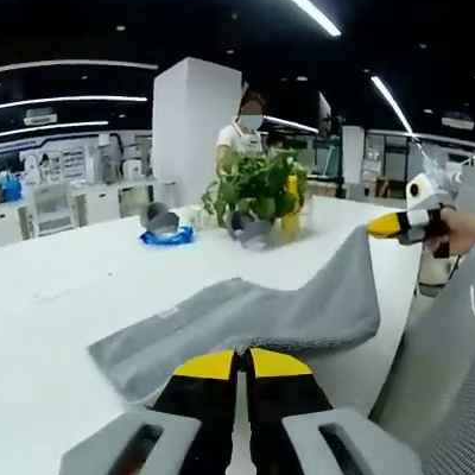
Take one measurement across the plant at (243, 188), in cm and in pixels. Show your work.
True size: about 35.3 cm
Edges: (208, 188), (305, 188)
Size in the image = 305 - 208 = 97 px
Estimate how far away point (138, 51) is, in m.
2.64
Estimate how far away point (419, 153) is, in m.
4.65
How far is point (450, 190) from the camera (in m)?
0.31
